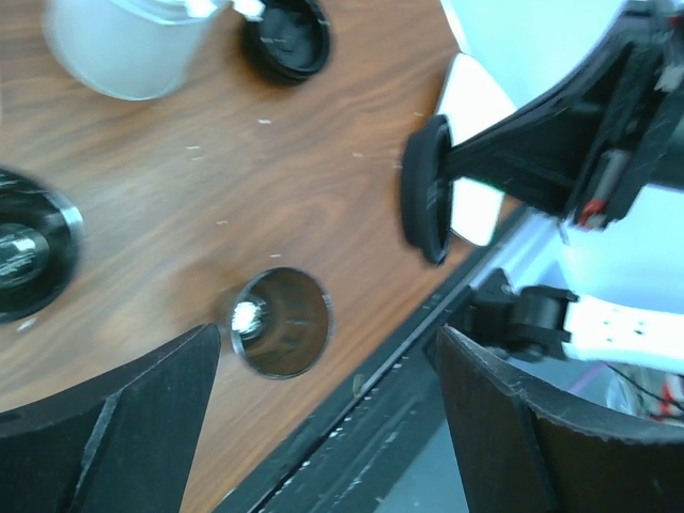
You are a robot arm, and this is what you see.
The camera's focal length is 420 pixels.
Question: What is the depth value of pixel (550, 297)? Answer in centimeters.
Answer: 48.1 cm.

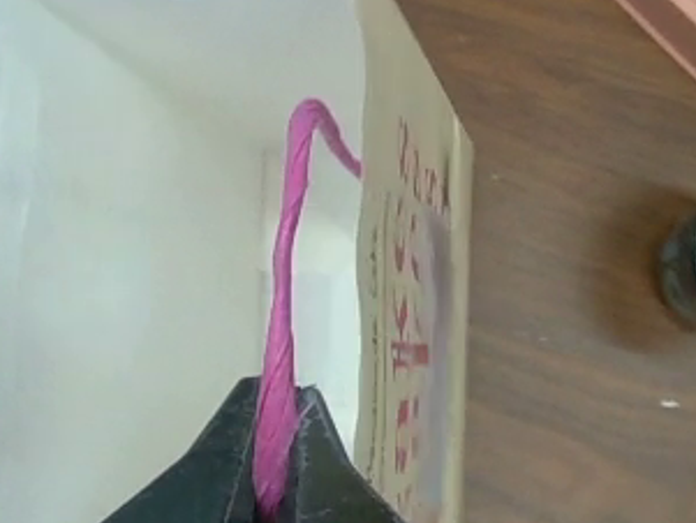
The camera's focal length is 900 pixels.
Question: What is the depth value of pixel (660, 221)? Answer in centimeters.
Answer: 48.5 cm.

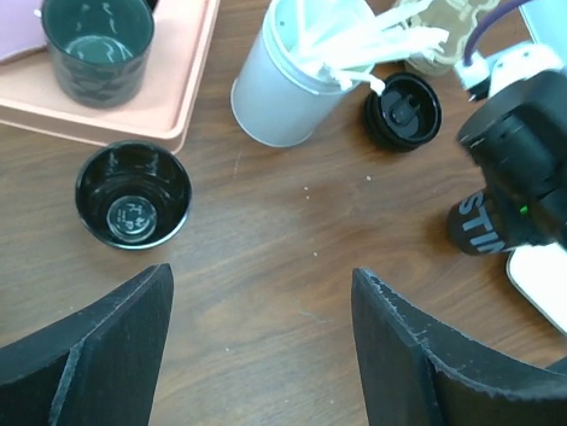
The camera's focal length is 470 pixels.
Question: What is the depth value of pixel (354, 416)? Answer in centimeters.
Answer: 48.8 cm.

